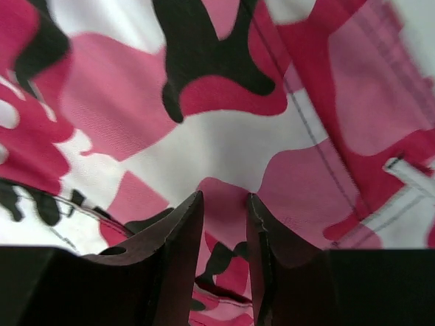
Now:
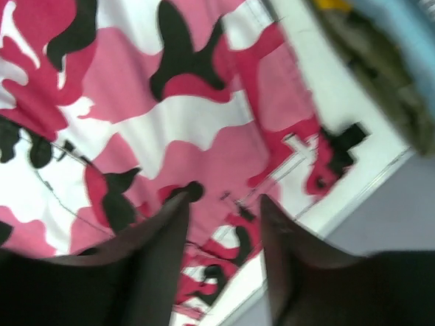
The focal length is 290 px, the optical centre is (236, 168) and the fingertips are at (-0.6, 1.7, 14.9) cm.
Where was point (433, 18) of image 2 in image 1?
out of view
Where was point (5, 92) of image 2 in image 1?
out of view
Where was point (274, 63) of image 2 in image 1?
[357, 39]
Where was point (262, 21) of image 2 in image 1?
out of view
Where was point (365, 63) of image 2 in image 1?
out of view
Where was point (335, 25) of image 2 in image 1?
out of view
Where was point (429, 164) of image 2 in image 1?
out of view
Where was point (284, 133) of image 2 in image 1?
[386, 157]
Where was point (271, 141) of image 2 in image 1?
[361, 171]
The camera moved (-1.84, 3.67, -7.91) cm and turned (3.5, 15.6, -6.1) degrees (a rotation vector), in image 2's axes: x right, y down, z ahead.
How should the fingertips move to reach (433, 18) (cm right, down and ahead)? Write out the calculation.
In image 1: out of view, so can't triangulate
Depth by eye ≈ 14.7 cm
Right of the camera ≈ 10.2 cm
Down from the camera ≈ -7.7 cm
Offset = (right, down, depth) - fingertips = (10.2, -7.7, 14.7) - (-0.6, 1.7, 14.9) = (10.8, -9.4, -0.2) cm
Between the fingers? no
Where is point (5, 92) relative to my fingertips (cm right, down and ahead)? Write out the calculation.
In image 1: out of view, so can't triangulate
Depth by eye ≈ 19.9 cm
Right of the camera ≈ -16.1 cm
Down from the camera ≈ -5.3 cm
Offset = (right, down, depth) - fingertips = (-16.1, -5.3, 19.9) - (-0.6, 1.7, 14.9) = (-15.5, -7.0, 5.0) cm
Between the fingers? no
